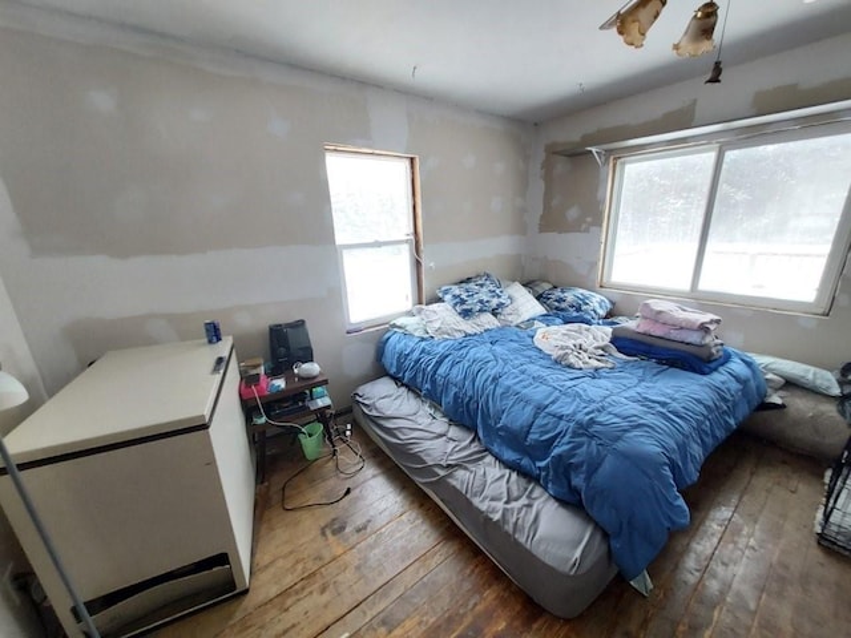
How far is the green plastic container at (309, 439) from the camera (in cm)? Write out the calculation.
Edge pixels: (311, 422), (311, 461)
Physical size ~ 24.0 cm
Apparent size = 461 - 422 = 39 px
Focal length ~ 330 px
Depth = focal length * physical size / apparent size = 330 * 24.0 / 39 = 203.1 cm
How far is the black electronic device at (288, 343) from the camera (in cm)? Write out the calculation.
Edge pixels: (285, 322), (285, 372)
Physical size ~ 32.5 cm
Apparent size = 372 - 322 = 50 px
Depth = focal length * physical size / apparent size = 330 * 32.5 / 50 = 214.5 cm
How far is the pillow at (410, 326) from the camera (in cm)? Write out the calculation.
Edge pixels: (389, 324), (431, 335)
Physical size ~ 33.6 cm
Apparent size = sqrt((431 - 389)**2 + (335 - 324)**2) = 43 px
Depth = focal length * physical size / apparent size = 330 * 33.6 / 43 = 257.9 cm
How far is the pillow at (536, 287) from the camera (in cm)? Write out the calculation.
Edge pixels: (522, 285), (554, 285)
Physical size ~ 33.0 cm
Apparent size = 554 - 522 = 32 px
Depth = focal length * physical size / apparent size = 330 * 33.0 / 32 = 340.3 cm
